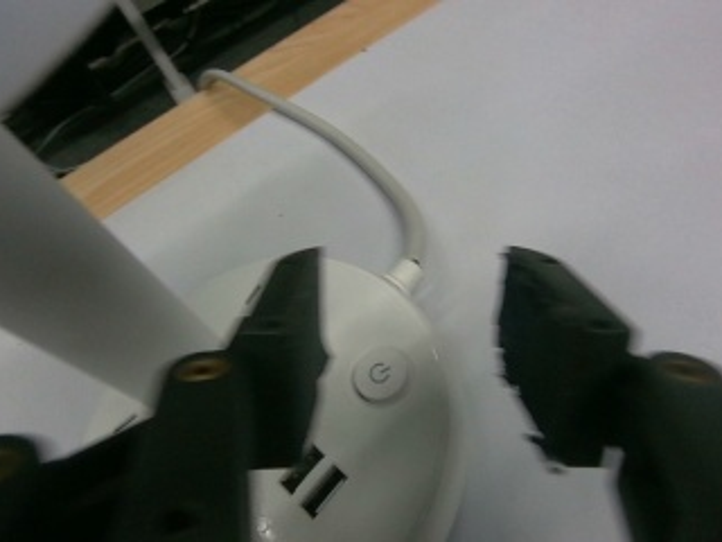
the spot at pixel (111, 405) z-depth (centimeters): 15.6
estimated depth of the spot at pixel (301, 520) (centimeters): 12.3
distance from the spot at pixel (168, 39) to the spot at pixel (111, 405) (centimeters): 166.4
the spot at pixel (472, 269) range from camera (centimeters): 18.3
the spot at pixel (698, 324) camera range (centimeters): 15.1
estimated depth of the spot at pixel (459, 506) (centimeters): 14.1
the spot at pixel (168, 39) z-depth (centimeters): 153.6
